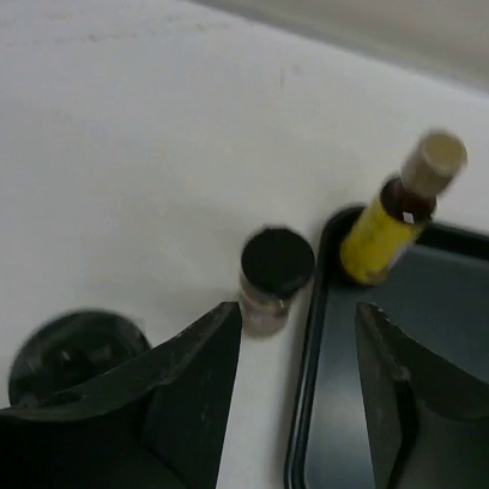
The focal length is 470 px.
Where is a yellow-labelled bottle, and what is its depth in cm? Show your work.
Pixel: (396, 215)
Edge pixels: (381, 191), (426, 225)
Span in pixels = √((426 - 381)² + (225 - 191)²) = 56 px
True span ≈ 3.5 cm
Depth = focal length × true span / span in pixels = 470 × 3.5 / 56 = 29.4 cm
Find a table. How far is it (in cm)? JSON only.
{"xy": [118, 121], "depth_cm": 39.0}
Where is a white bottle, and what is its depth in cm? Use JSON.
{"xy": [265, 307], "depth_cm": 27.4}
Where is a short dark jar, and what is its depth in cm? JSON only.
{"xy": [273, 276], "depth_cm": 25.1}
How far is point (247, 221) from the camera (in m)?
0.377
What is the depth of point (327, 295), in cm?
36.3
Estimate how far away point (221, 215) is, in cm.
37.5
